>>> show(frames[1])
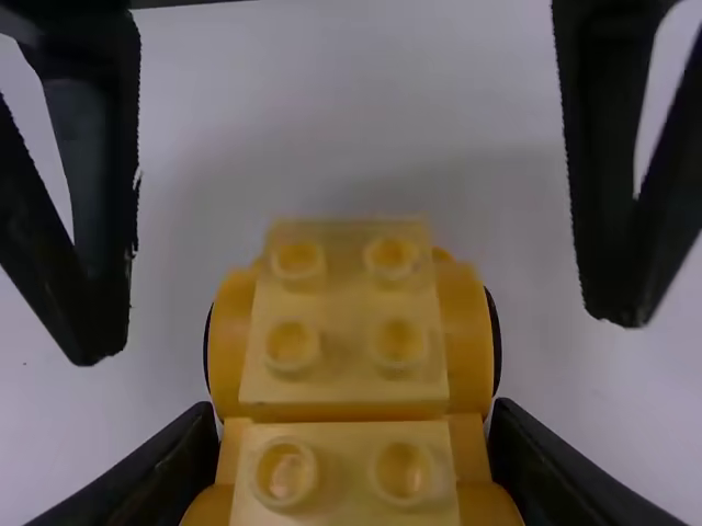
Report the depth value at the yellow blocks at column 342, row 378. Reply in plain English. It's 6.7 cm away.
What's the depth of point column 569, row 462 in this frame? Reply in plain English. Point column 569, row 462 sits about 6.5 cm away.
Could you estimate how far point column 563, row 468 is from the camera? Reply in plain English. About 6.3 cm from the camera.
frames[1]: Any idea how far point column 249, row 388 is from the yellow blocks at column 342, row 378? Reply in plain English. It's about 1.5 cm.
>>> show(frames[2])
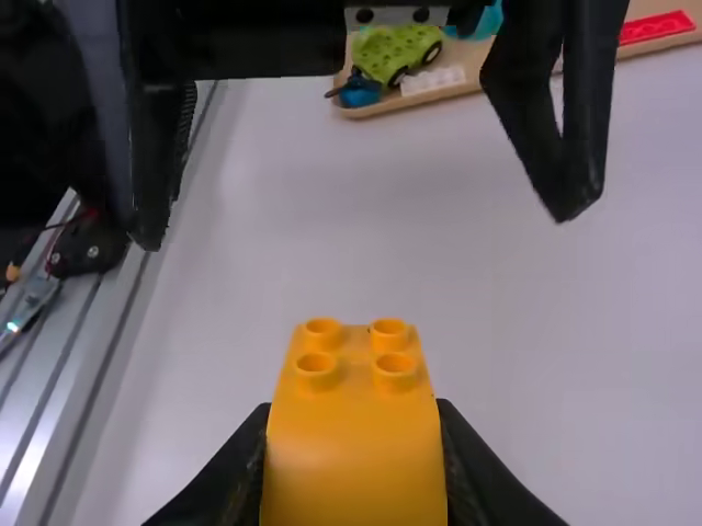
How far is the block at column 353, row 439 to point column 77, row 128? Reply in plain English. Best guess: 36.7 cm.
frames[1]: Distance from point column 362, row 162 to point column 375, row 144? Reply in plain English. approx 1.1 cm
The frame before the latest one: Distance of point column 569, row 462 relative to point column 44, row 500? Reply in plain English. Estimated: 11.2 cm.
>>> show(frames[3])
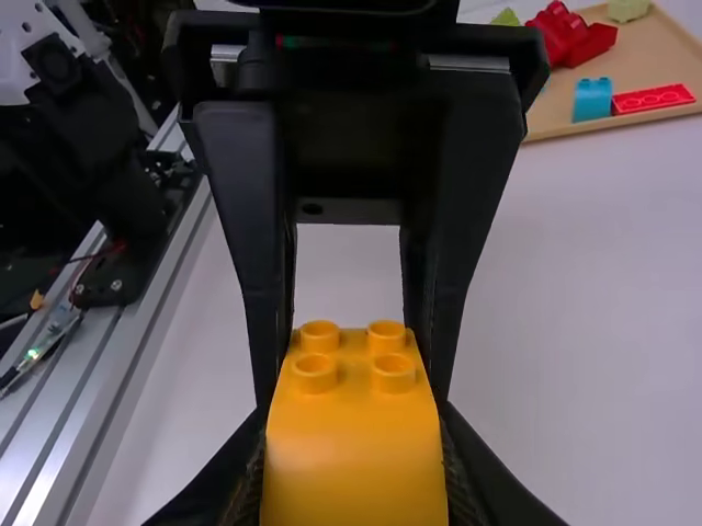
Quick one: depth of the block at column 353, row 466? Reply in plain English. Somewhere near 7.4 cm.
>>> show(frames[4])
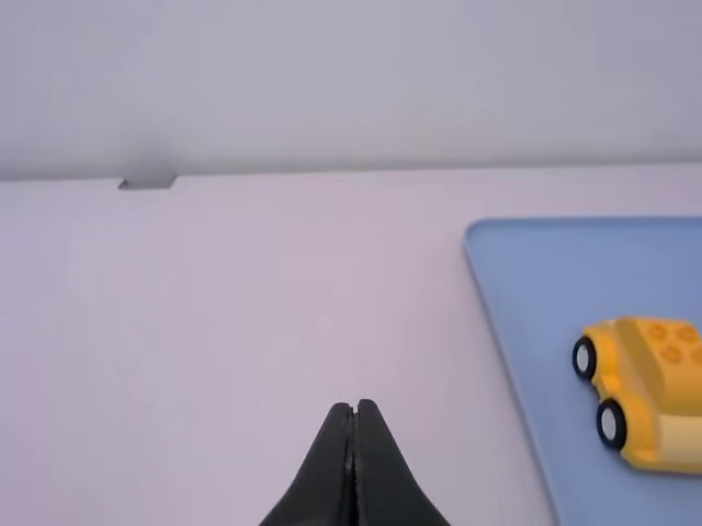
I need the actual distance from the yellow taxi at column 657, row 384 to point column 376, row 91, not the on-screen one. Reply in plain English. About 41.3 cm.
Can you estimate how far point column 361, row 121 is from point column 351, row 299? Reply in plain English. The distance is about 26.9 cm.
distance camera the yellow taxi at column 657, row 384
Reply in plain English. Maybe 22.8 cm.
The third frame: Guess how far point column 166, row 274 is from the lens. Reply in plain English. That's 39.7 cm.
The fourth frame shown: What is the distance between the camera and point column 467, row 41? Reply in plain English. Looks like 47.6 cm.
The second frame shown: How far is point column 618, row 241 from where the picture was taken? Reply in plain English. Point column 618, row 241 sits about 28.6 cm away.
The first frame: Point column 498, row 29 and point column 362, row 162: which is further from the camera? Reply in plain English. Point column 498, row 29 is deeper.
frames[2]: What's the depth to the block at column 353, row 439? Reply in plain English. Approximately 7.3 cm.
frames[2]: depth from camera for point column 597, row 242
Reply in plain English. Its depth is about 29.0 cm.
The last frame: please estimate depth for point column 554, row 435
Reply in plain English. Approximately 25.9 cm.
